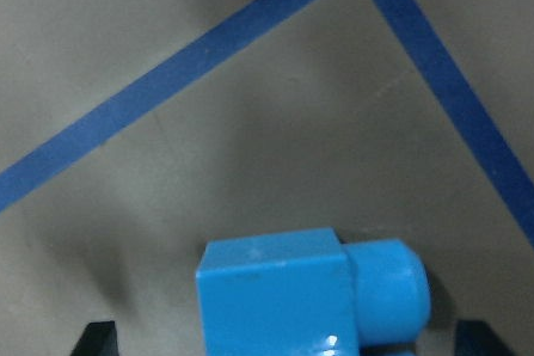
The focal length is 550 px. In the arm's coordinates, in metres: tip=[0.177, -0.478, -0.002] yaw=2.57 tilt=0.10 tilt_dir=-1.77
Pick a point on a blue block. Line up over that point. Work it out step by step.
Blue block: at (293, 302)
Where the gripper would land: (289, 331)
Error right in the picture ≈ 0.000 m
Error up in the picture ≈ 0.017 m
Picture right, in the arm's axes = (cos(yaw), sin(yaw)) = (cos(2.57), sin(2.57)) = (-0.841, 0.541)
Picture up, in the arm's axes = (-sin(yaw), cos(yaw)) = (-0.541, -0.841)
Move = error right × picture right + error up × picture up = 0.000 × (-0.841, 0.541) + 0.017 × (-0.541, -0.841) = (-0.009, -0.014) m
Target = tip + move = (0.177, -0.478) + (-0.009, -0.014) = (0.168, -0.492) m
Distance to move = √((-0.009)² + (-0.014)²) = 0.017 m
Lined up to begin with (within 0.02 m)? 0.017 < 0.02, so yes
